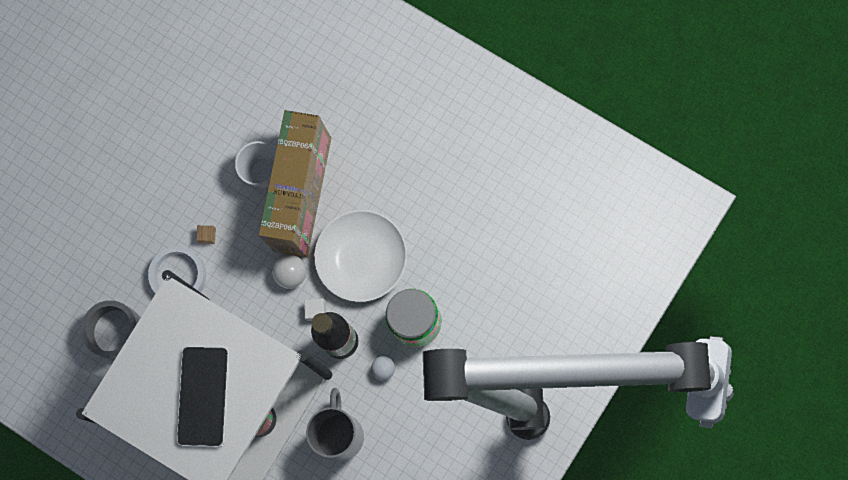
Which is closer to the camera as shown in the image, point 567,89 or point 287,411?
point 287,411

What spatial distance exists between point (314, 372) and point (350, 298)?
0.451 feet

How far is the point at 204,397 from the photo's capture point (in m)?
2.547

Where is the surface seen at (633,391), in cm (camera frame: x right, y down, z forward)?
(44.9, 32.4, 361.0)

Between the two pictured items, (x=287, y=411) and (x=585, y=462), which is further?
(x=585, y=462)

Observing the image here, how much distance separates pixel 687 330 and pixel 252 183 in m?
1.208

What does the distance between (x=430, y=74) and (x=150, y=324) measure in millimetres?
679

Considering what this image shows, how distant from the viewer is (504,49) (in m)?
3.775

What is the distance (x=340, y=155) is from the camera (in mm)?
2893

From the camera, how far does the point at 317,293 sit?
285.2 centimetres

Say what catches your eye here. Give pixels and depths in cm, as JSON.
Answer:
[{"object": "phone", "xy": [203, 396], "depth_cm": 254.7}, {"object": "ball", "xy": [289, 271], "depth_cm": 280.6}]

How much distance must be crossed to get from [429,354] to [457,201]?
0.807 m

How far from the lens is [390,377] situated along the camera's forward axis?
2.796m

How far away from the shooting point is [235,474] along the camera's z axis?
9.168ft

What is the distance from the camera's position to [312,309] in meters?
2.815

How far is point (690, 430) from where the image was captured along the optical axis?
3.585m

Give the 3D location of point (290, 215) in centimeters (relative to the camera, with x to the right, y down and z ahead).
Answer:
(-21.6, -4.0, 272.3)
